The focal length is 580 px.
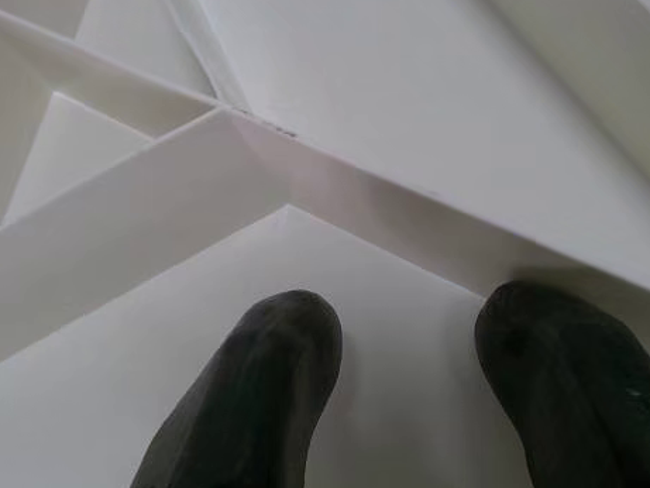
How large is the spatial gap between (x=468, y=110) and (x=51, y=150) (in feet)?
0.328

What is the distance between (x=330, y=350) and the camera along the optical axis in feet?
0.294

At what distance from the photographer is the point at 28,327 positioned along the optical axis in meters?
0.130

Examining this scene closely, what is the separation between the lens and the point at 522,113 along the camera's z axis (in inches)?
4.97

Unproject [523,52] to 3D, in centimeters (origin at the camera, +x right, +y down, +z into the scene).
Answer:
(4.5, -4.3, 12.9)

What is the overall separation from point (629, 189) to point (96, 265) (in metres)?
0.107

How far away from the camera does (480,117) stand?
126 mm

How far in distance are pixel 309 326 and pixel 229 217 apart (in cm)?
4.5

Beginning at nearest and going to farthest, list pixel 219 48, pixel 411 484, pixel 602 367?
pixel 602 367
pixel 411 484
pixel 219 48

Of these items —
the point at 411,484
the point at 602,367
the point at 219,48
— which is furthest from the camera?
the point at 219,48

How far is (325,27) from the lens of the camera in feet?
0.447

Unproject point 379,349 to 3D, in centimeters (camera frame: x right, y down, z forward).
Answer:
(1.1, 2.0, 10.9)

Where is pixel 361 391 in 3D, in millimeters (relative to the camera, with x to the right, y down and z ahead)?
(7, 27, 105)

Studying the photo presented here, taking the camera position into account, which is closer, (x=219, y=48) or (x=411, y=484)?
(x=411, y=484)

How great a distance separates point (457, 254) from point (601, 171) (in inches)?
1.47

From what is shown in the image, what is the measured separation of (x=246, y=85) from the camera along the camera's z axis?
5.01 inches

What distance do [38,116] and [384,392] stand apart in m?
0.114

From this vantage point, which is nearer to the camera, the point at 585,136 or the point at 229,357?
the point at 229,357

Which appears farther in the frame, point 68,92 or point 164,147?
point 68,92

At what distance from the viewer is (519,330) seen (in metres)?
0.080

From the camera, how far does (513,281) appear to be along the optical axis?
97mm

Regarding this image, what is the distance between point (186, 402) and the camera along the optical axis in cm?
6.8
